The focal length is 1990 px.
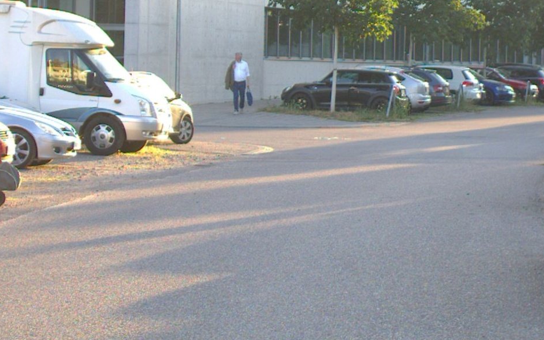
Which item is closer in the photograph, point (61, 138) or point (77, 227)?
point (77, 227)

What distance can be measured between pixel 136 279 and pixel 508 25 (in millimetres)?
62790

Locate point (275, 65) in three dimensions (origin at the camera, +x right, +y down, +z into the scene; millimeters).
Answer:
(137, -3579, 68192)

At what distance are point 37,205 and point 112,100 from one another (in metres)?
13.3

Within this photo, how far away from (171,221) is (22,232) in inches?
84.2

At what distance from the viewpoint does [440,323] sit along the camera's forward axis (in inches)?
482

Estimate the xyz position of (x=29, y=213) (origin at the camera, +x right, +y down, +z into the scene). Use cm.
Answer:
(-265, 48, 2174)

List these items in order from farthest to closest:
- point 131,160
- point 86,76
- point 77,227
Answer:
point 86,76 > point 131,160 > point 77,227

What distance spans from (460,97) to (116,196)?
4004 cm

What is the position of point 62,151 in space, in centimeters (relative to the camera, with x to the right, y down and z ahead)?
(-326, -29, 3091)

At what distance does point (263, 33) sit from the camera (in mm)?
66881

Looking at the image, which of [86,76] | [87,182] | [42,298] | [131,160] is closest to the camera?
[42,298]

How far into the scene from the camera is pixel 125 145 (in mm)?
35700

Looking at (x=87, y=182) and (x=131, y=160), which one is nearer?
(x=87, y=182)

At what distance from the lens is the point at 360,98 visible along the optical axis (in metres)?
59.6

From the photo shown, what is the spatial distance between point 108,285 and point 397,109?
43.7 m

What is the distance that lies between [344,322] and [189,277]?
3046 mm

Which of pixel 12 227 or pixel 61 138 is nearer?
pixel 12 227

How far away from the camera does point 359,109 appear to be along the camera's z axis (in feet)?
193

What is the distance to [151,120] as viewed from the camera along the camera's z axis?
117 feet

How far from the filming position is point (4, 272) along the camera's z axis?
1552 cm

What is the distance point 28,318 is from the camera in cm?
1247

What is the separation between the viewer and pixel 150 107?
117ft
